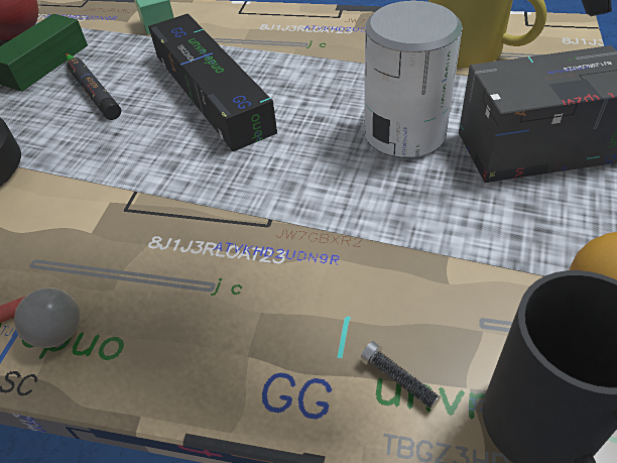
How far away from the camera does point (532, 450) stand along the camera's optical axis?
291mm

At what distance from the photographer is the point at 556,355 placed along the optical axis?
0.327 metres

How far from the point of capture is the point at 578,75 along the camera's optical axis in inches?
17.01

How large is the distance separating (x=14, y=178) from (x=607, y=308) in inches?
18.93

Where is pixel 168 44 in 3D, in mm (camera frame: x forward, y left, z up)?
(568, 142, 190)

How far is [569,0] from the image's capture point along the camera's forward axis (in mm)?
2485

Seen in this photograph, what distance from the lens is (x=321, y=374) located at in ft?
1.170

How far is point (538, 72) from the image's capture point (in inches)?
17.25

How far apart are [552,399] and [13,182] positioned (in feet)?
1.530

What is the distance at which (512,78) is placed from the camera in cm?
43.5

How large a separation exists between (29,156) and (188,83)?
0.535ft

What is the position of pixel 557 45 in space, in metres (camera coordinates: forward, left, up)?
(0.591, -0.265, 0.198)

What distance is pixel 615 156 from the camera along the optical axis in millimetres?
459

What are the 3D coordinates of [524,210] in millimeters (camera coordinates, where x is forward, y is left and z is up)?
(437, -170, 17)

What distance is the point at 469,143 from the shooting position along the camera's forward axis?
480mm
